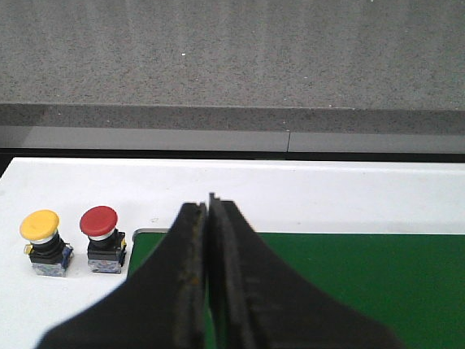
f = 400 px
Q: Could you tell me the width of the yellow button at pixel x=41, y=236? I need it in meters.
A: about 0.037 m
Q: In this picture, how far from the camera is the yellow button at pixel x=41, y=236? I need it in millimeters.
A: about 405 mm
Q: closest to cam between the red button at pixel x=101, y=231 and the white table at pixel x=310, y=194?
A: the red button
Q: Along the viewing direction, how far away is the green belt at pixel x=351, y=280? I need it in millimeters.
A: about 359 mm
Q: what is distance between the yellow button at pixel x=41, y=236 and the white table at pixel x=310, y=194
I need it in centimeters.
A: about 33.6 cm
